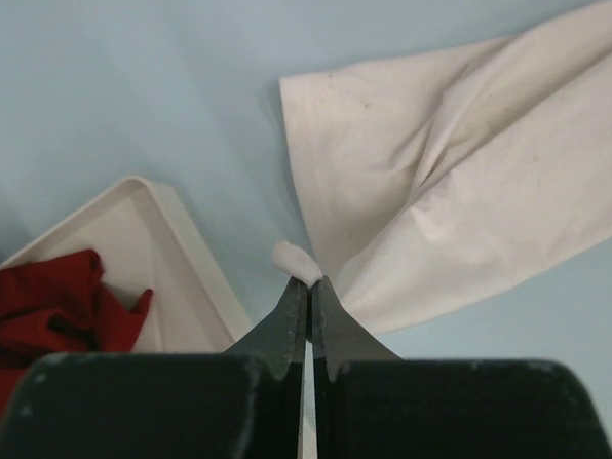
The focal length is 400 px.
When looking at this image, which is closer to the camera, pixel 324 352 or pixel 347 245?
pixel 324 352

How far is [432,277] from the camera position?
285mm

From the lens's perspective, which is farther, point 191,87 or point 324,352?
point 191,87

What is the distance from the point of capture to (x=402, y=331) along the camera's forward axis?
303 millimetres

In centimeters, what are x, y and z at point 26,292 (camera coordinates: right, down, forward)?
(-19.3, 4.3, 27.5)

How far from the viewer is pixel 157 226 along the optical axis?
282mm

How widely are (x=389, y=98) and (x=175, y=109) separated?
168 mm

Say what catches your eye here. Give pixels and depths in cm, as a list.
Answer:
- cream cloth (445,186): 27.3 cm

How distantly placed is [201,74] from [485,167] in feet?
0.74

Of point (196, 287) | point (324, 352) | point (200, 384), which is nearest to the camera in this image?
point (200, 384)

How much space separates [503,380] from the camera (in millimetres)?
32

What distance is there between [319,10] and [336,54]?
3.7 cm

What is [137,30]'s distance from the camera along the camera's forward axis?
0.32m

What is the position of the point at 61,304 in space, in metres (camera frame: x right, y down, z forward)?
(-0.171, 0.052, 0.278)

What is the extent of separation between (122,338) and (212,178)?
134mm

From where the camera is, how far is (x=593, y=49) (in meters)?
0.28

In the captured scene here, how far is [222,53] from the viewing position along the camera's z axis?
1.033ft

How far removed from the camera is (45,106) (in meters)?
0.33
